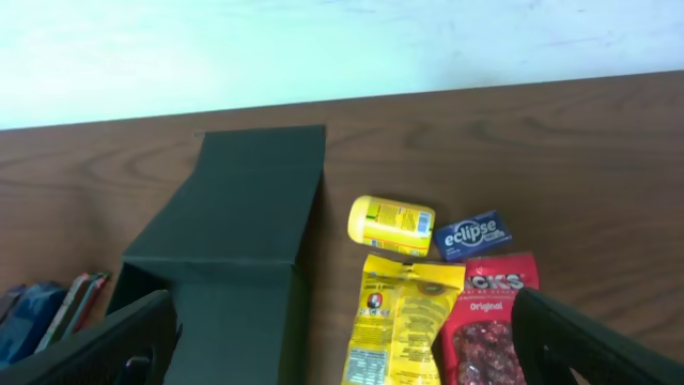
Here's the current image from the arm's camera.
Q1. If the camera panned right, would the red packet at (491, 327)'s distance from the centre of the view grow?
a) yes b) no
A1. b)

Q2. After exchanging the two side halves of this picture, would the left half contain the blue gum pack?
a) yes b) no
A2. a)

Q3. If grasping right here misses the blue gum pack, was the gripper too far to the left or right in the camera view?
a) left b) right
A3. a)

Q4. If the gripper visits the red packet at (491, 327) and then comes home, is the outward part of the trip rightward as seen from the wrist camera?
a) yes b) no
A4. a)

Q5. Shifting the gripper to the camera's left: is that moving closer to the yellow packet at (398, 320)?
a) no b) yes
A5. a)

